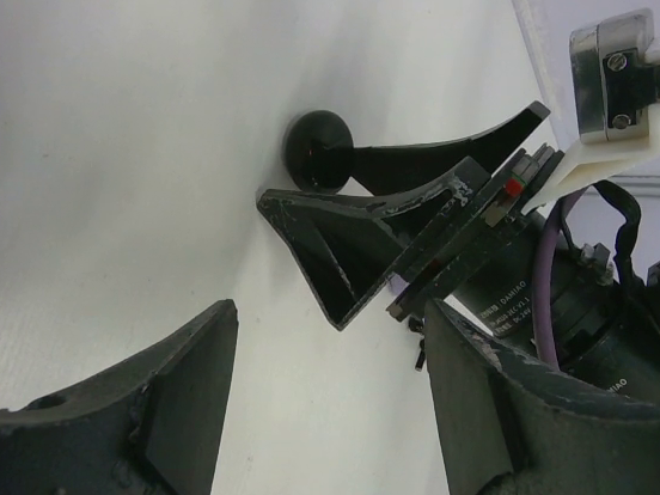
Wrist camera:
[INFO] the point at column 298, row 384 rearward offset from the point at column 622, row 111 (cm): 13.9
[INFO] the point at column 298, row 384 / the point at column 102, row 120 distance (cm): 19.1
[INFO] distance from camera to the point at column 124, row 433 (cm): 6.6
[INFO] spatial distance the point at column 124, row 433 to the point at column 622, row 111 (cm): 17.3
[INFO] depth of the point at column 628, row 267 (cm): 20.1
